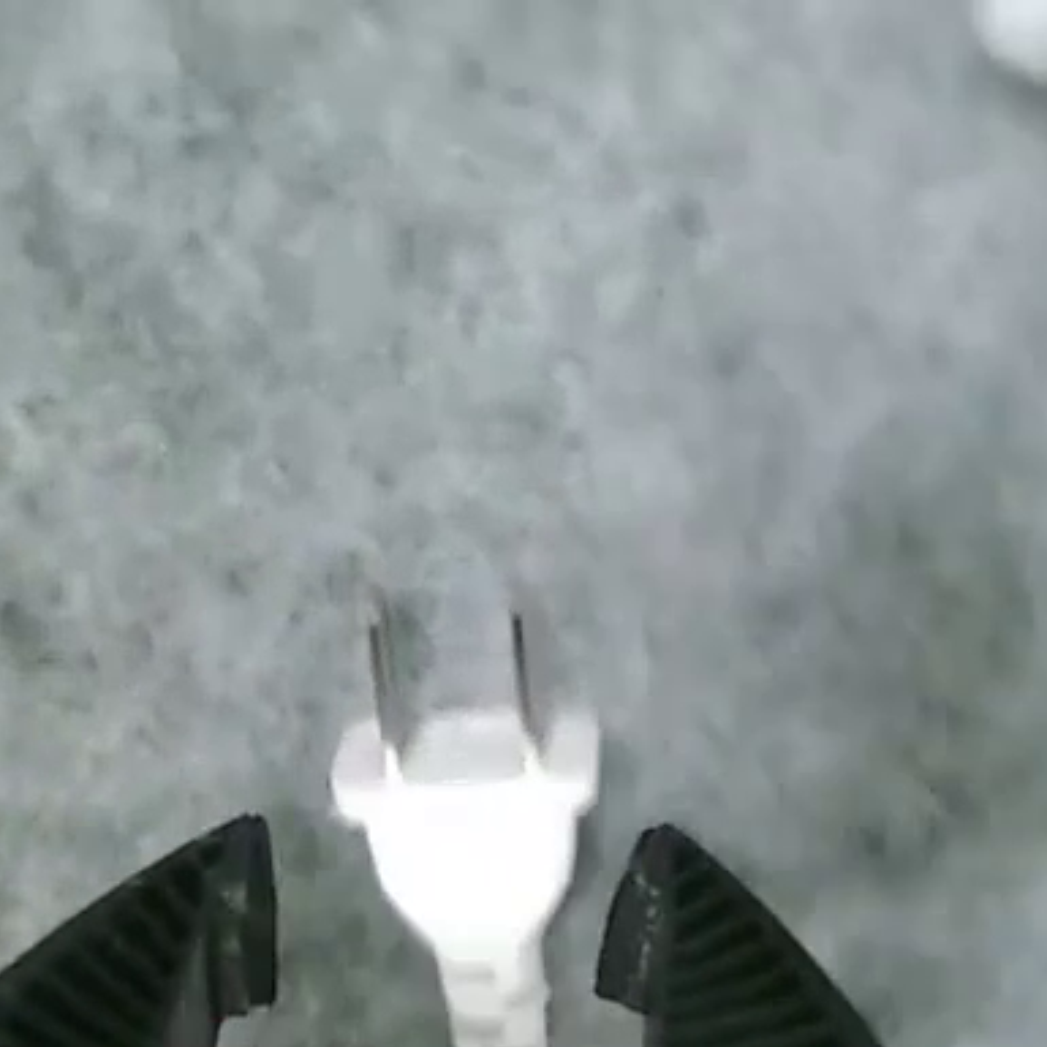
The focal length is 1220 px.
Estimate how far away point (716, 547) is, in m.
0.115
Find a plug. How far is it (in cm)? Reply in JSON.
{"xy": [466, 800], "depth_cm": 11.8}
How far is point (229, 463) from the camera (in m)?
0.115
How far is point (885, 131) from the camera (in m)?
0.100
